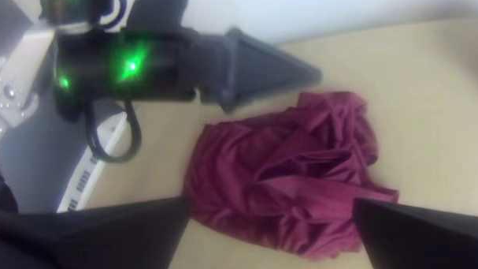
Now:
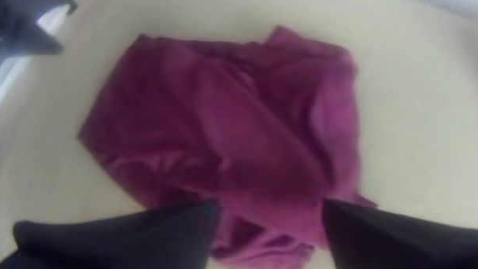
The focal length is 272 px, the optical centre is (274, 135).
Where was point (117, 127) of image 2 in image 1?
[209, 192]
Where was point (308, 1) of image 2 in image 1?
[320, 61]
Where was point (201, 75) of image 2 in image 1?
[261, 141]
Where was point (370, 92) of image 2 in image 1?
[380, 115]
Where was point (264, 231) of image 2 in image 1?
[329, 224]
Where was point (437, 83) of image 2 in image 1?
[428, 87]
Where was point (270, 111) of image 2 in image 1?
[311, 150]
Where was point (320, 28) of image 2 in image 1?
[334, 80]
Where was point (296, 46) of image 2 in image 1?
[317, 102]
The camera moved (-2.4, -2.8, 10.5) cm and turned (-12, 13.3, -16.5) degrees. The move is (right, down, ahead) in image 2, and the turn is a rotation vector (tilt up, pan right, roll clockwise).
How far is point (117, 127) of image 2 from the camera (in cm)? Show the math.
In image 1: (209, 192)
Lens distortion: too large to triangulate
Depth by eye ~ 25.9 cm
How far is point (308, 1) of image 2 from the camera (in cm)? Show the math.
In image 1: (320, 61)
Lens distortion: too large to triangulate
Depth by eye ~ 36.0 cm
